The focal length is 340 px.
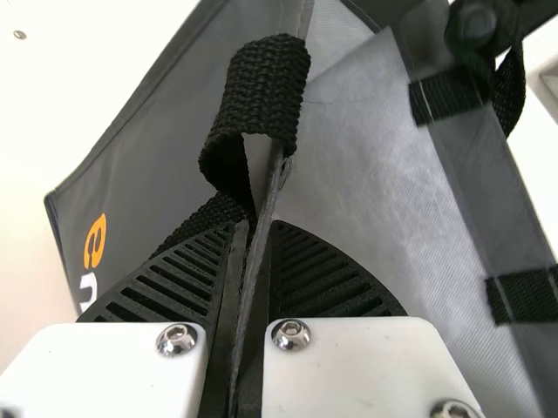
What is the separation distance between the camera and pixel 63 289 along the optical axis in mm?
418

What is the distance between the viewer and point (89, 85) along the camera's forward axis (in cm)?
52.4

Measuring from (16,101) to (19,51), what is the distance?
0.283 ft

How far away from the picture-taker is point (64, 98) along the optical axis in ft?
1.65

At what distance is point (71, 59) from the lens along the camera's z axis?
52.2 centimetres

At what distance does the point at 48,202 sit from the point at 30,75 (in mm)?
203

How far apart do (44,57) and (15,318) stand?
0.38 meters

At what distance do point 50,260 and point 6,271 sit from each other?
0.142ft

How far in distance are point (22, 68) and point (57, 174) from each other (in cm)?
17.3

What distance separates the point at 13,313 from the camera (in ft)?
1.27

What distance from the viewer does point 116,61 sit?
1.777 feet

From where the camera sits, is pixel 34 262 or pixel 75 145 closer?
pixel 34 262

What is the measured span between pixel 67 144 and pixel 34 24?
0.20 meters

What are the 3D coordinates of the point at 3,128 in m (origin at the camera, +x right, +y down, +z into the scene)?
(-0.366, -0.106, 0.448)

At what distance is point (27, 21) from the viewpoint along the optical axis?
20.13 inches

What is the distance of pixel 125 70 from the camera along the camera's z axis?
542 mm

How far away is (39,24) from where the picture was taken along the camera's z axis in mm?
514

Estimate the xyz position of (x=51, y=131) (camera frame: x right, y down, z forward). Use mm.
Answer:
(-322, -109, 478)

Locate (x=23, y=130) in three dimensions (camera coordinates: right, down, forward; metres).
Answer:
(-0.347, -0.106, 0.460)
